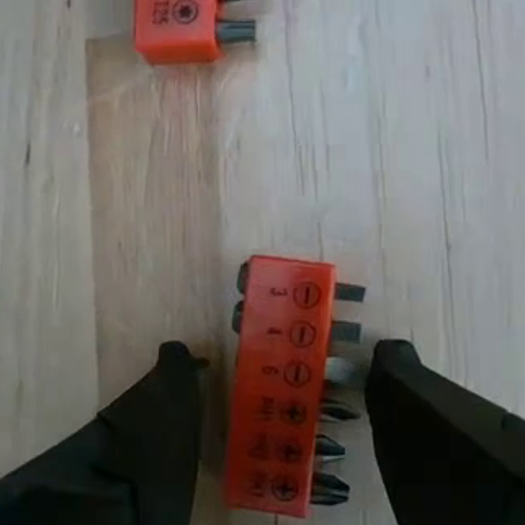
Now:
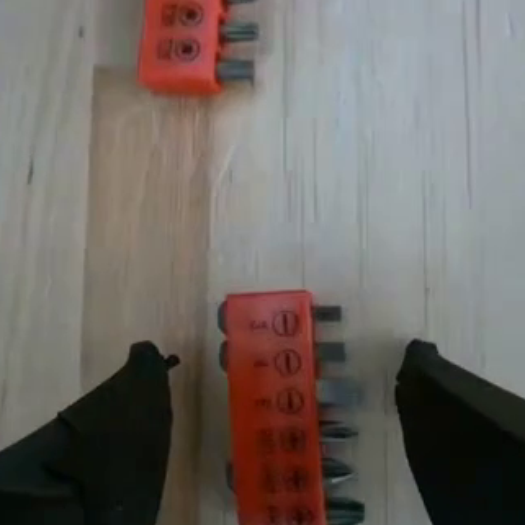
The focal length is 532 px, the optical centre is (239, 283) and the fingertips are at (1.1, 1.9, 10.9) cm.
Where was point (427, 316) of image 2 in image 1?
[450, 271]
